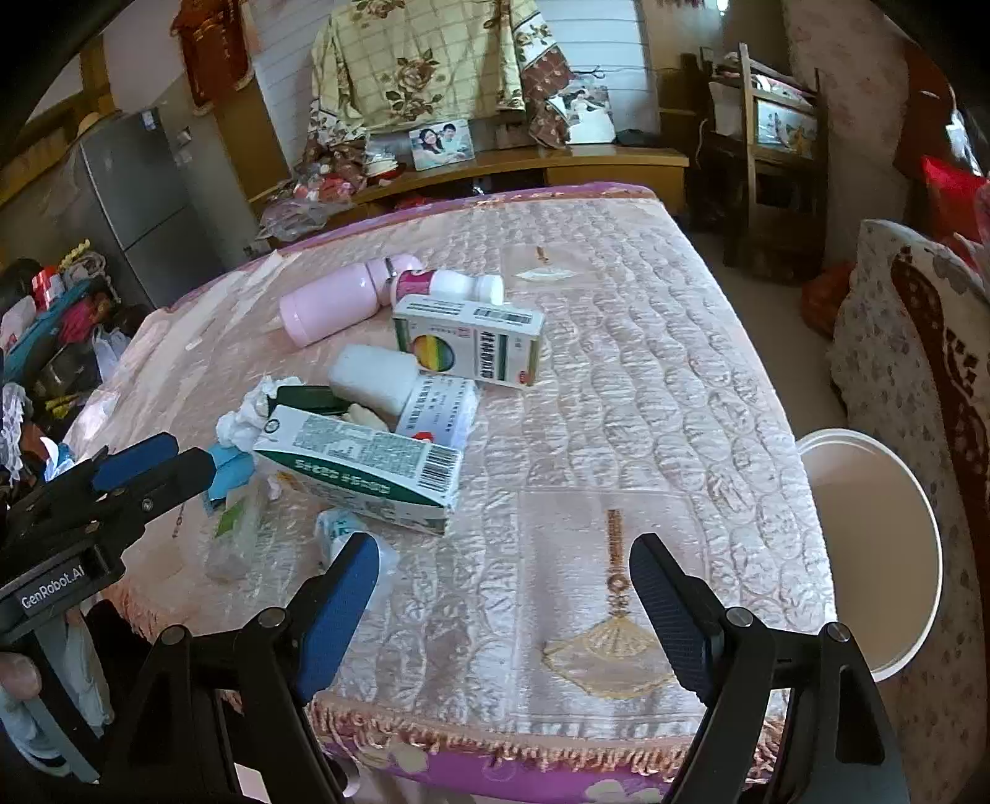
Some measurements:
[INFO] the small box at (462, 339) - width (mm): 52
[INFO] lens-to-small box at (462, 339) distance (mm): 240
